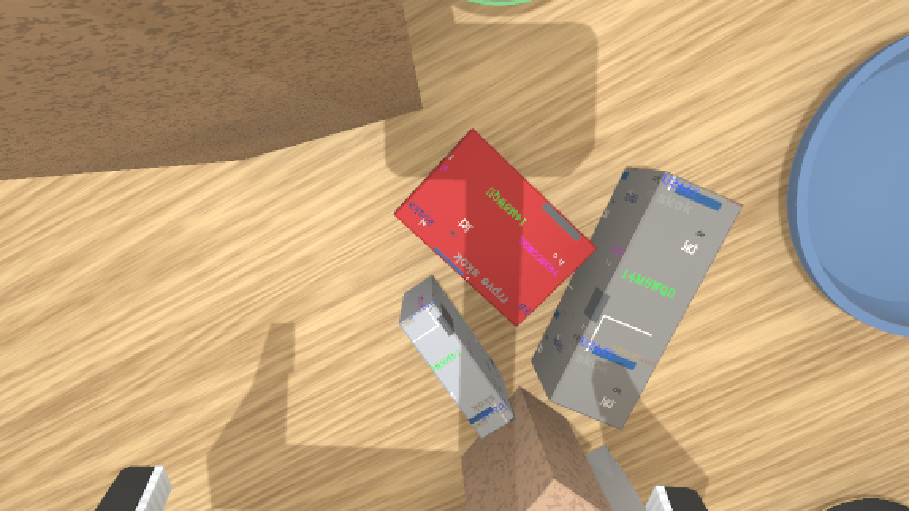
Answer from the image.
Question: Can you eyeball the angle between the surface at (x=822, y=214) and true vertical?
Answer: about 90°

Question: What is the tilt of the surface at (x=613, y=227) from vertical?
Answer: about 0°

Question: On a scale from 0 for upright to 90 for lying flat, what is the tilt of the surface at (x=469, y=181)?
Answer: about 90°

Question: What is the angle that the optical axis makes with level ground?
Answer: about 78°

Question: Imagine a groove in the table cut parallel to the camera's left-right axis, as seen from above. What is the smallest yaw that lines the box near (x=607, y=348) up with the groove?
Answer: about 67°

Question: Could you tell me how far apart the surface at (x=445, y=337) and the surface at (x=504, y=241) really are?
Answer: about 2 in

